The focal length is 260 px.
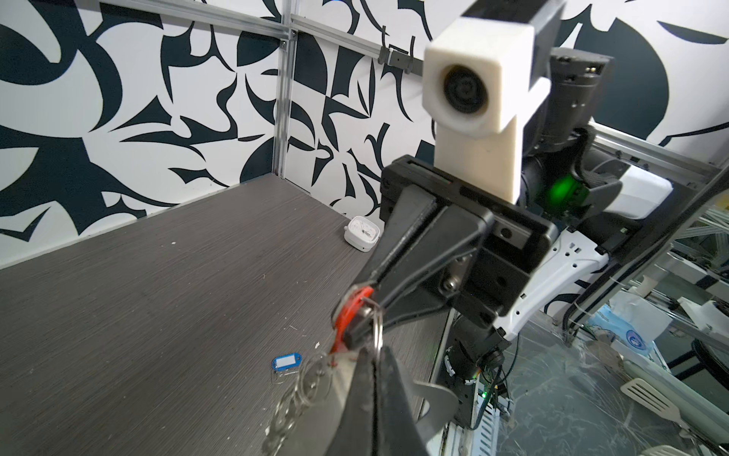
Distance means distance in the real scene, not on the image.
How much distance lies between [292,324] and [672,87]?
2.696 feet

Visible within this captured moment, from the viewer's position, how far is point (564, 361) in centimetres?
60.7

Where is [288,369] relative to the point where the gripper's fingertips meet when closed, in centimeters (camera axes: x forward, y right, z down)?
(33.7, -14.4, 18.8)

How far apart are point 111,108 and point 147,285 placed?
0.33 m

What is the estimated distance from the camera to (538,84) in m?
0.10

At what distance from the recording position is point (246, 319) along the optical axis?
0.48 m

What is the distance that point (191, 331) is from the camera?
0.44 m

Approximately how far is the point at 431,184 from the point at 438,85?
54 mm

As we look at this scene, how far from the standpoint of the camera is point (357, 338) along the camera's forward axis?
0.11 meters

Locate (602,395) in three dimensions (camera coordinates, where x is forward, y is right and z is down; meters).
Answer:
(0.558, 0.500, 0.366)

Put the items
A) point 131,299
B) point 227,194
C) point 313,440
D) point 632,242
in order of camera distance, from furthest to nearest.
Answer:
point 227,194 → point 131,299 → point 632,242 → point 313,440

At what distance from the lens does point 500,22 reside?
8.7 centimetres

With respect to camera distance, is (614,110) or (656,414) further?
(656,414)

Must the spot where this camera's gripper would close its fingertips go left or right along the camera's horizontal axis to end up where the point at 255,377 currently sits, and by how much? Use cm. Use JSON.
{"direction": "left", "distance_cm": 19.0}

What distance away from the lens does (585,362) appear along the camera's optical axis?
0.62m

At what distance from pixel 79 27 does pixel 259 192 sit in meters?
0.46

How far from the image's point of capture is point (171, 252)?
1.791 feet

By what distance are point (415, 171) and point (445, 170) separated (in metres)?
0.02

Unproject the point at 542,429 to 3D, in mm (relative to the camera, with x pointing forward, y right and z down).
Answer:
(467, 309, 364)

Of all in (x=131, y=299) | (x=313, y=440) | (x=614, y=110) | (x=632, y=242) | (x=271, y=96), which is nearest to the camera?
(x=313, y=440)

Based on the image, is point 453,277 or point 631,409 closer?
point 453,277

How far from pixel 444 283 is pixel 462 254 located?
0.084 ft

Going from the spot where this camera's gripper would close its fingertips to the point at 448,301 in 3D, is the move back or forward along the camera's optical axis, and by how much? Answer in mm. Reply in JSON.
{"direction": "forward", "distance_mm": 60}

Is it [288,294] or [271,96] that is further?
[271,96]

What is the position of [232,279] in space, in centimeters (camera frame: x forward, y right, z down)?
(53.7, -29.8, 12.1)

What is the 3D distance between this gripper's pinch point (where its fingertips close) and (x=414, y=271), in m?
0.04

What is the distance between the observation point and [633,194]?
0.982 feet
